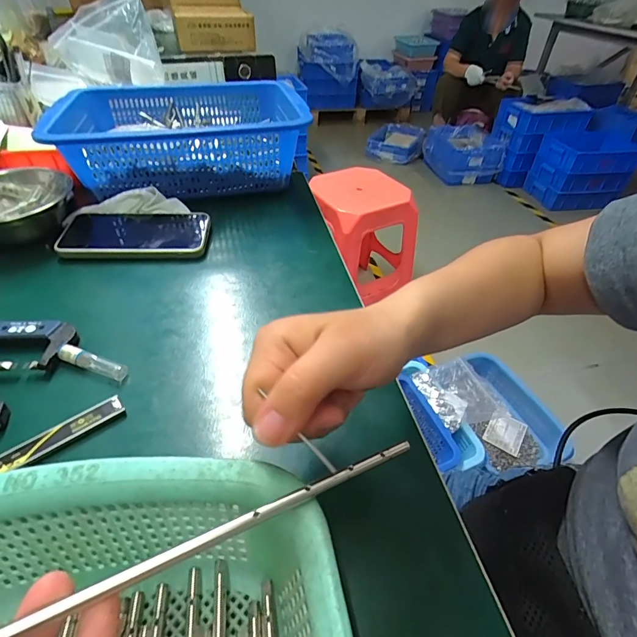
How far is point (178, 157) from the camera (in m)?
0.482
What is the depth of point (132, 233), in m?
0.421
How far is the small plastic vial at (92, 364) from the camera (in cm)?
30.5
